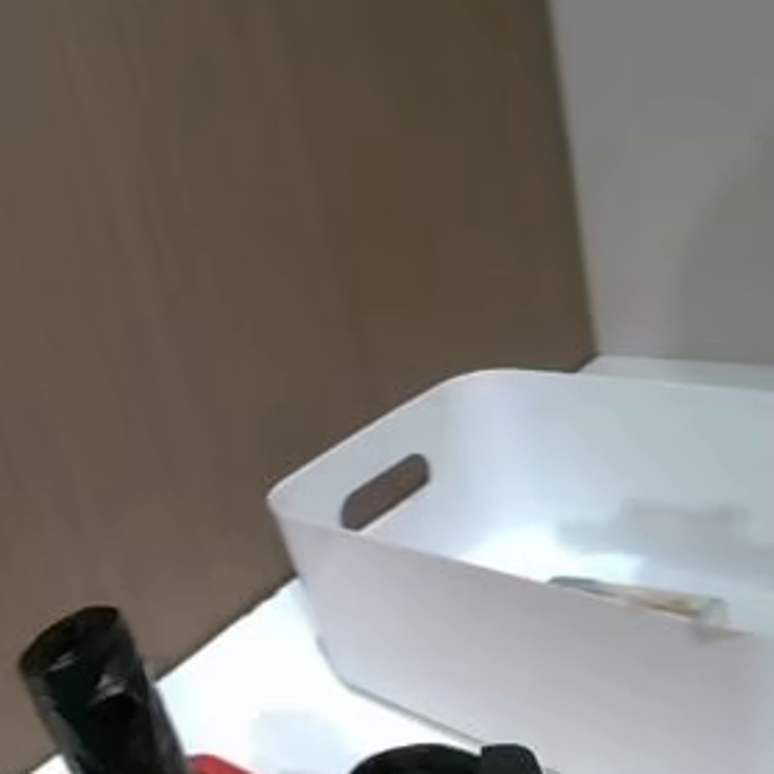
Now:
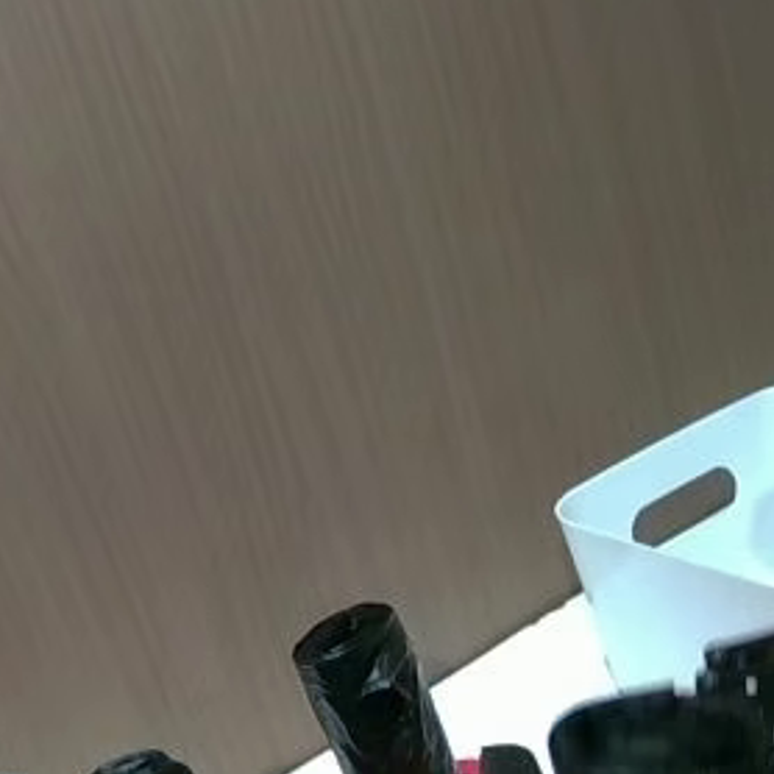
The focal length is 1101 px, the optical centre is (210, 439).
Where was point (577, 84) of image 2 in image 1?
[276, 85]
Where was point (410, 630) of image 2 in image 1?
[136, 631]
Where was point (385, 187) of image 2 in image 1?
[93, 180]
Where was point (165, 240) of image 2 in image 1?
out of view
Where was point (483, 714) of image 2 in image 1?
[206, 706]
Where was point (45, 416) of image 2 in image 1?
out of view
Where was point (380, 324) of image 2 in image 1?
[91, 319]
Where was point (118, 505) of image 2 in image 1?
out of view
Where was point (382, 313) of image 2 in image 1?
[94, 308]
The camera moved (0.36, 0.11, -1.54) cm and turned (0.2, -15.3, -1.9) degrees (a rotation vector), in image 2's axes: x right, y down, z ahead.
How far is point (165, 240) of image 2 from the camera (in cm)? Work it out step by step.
In image 1: out of view, so can't triangulate
Depth by eye ≈ 55.5 cm
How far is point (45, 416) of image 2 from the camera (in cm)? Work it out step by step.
In image 1: out of view, so can't triangulate
Depth by eye ≈ 54.0 cm
